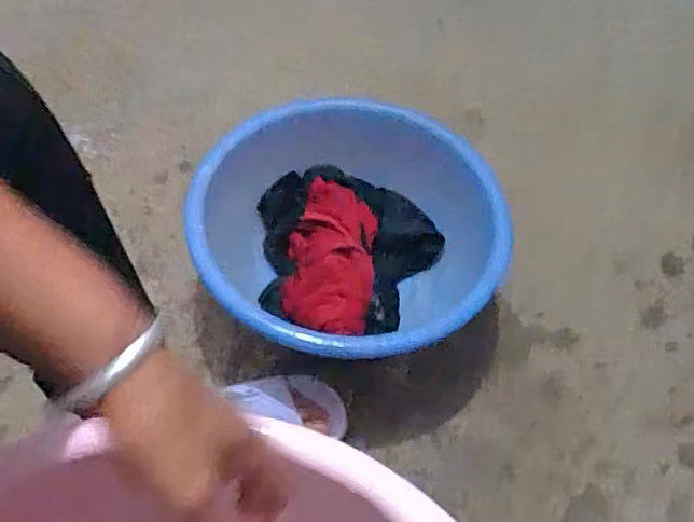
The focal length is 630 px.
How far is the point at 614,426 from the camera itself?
72.2 centimetres

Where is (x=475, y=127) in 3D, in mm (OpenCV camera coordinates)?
(217, -224, 1053)

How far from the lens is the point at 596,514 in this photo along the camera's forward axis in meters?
0.665

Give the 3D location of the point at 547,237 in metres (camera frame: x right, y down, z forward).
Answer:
(0.316, -0.036, 0.983)

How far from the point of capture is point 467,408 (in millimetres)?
735

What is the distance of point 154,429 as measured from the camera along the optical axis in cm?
26.9

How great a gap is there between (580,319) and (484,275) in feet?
0.669

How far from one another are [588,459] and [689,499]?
0.111 m

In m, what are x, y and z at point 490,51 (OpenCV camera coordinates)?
(0.281, -0.409, 1.222)

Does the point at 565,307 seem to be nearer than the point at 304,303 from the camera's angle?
No

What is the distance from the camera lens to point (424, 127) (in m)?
0.783

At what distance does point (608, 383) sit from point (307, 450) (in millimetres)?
436

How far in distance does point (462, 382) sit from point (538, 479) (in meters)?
0.132

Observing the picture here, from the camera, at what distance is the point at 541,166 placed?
42.89 inches

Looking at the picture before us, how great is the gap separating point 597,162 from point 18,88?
0.921m

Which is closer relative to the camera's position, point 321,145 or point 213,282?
point 213,282

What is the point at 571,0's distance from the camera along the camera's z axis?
1131 millimetres

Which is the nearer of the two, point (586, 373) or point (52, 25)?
point (586, 373)

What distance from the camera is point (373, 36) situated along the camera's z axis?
1.334 m

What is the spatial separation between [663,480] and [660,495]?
19 millimetres

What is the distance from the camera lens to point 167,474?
271 mm

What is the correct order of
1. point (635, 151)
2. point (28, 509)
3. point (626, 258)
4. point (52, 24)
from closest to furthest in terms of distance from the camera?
point (28, 509)
point (626, 258)
point (635, 151)
point (52, 24)

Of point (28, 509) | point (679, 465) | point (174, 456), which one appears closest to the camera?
point (174, 456)
